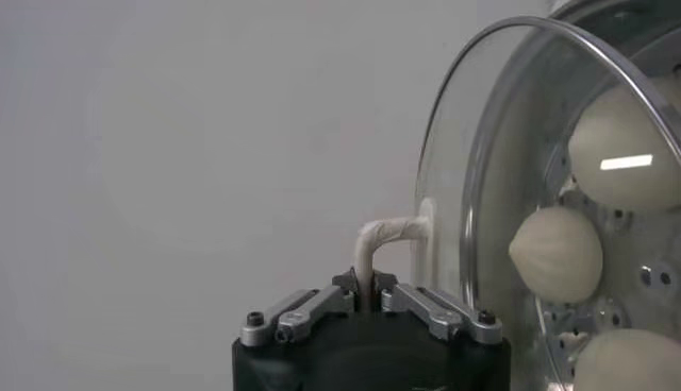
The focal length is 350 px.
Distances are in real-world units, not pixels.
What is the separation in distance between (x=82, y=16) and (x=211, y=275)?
45.2cm

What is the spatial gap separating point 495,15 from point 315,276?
51.9cm

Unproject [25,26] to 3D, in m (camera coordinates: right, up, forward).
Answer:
(-0.488, 0.263, 0.535)

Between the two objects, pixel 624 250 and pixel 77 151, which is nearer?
pixel 624 250

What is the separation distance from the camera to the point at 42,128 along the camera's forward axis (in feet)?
1.742

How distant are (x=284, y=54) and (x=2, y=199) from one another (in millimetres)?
481

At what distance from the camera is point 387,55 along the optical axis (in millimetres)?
567

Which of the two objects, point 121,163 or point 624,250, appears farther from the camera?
point 121,163

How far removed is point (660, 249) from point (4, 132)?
780 millimetres

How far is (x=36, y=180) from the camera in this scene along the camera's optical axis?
52.8 centimetres

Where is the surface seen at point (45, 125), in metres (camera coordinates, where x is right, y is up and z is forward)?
(-0.456, 0.109, 0.531)

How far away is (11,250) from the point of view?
0.522 metres

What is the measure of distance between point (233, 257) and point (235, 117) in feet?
0.718

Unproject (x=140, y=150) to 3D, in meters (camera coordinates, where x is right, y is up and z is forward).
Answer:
(-0.312, 0.073, 0.539)

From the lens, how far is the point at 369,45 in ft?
1.856

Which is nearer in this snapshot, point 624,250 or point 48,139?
point 624,250

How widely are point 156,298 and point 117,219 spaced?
135mm

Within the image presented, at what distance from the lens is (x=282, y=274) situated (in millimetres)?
543

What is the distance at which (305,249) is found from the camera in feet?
1.793

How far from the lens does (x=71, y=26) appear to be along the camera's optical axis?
0.540 meters

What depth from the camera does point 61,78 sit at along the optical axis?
535 millimetres
